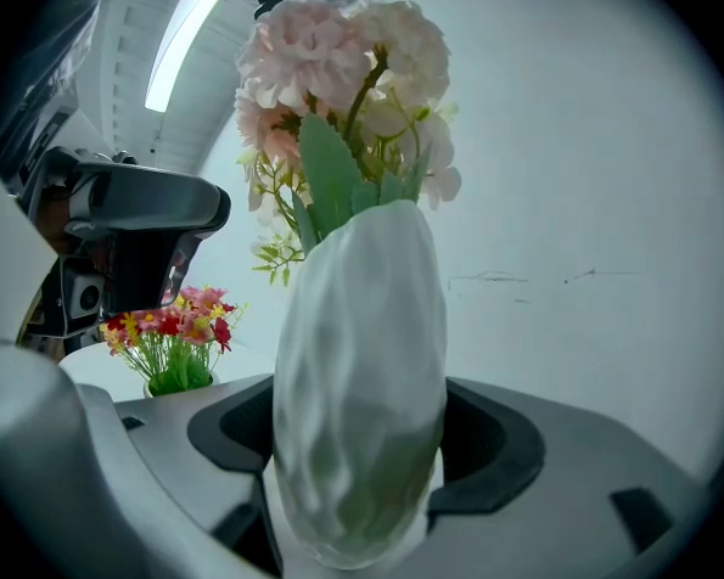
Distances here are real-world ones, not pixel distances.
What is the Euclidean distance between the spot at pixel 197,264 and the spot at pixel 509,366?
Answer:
56.6 inches
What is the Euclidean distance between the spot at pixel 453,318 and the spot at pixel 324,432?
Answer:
7.6 inches
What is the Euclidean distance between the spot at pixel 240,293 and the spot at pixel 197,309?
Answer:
17.2 inches
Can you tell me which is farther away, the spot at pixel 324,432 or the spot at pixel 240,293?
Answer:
The spot at pixel 240,293
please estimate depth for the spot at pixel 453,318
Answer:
7.9 inches
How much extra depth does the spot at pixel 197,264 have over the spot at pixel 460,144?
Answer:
29.3 inches
